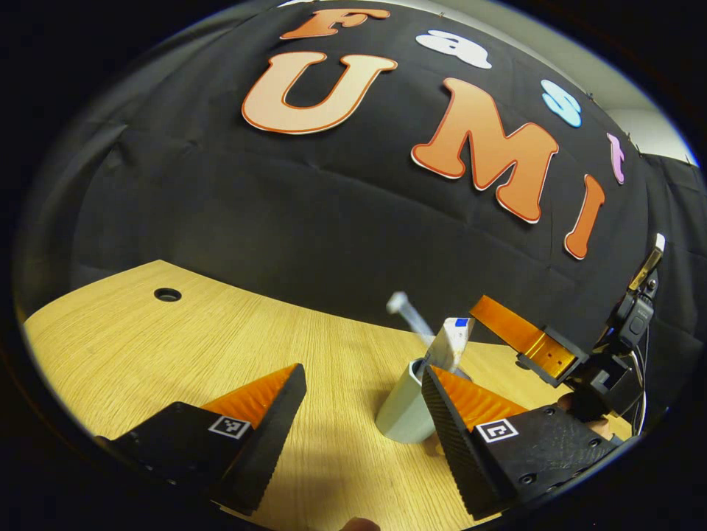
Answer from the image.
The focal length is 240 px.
How far into the scene is the toothpaste at (452, 341), counting from the camera? 198mm
Is it more than 300mm from the camera to pixel (223, 316)? Reply YES or NO. YES
How far from the cup at (404, 405) is the toothpaste at (452, 341)? 95mm
Along the viewing direction, how far away is the cup at (404, 405)? 200mm
How far off is pixel (252, 384) from whoever took this picture? 107mm
In this picture, how far from the camera is pixel (426, 139)? 413mm
What's the depth of pixel (277, 147) in this frame? 430mm
